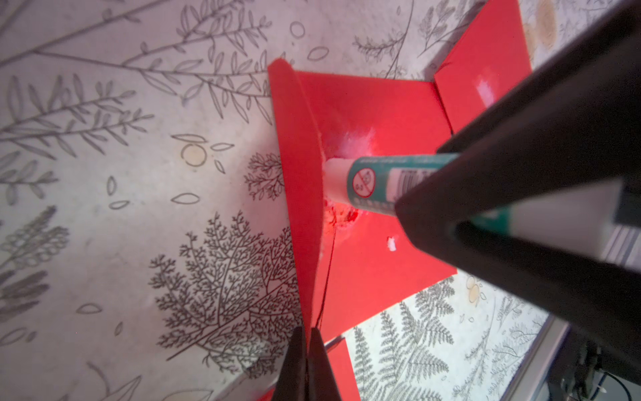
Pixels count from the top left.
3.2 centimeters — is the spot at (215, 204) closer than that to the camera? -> No.
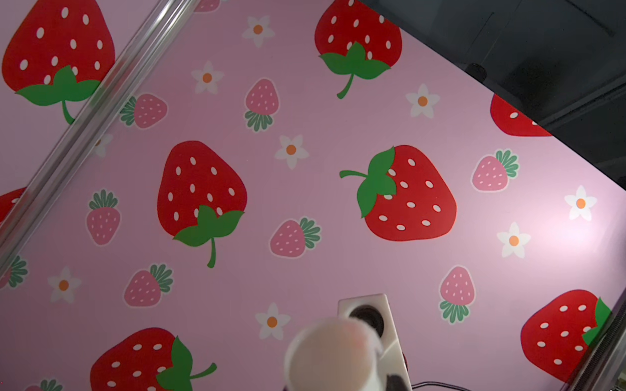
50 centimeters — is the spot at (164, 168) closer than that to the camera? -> No.
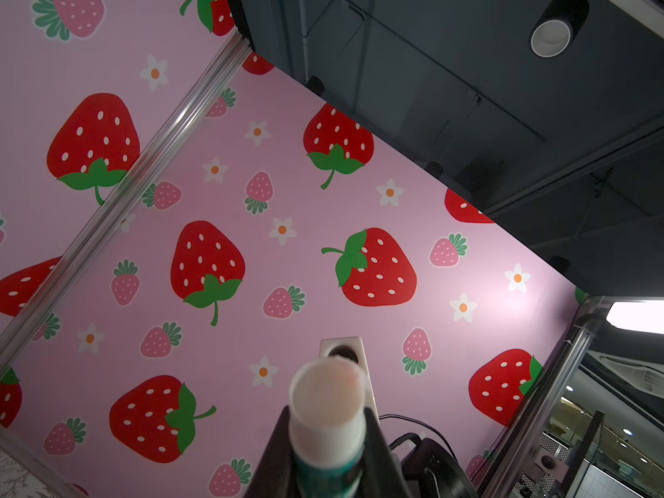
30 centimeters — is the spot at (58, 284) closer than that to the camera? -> No.
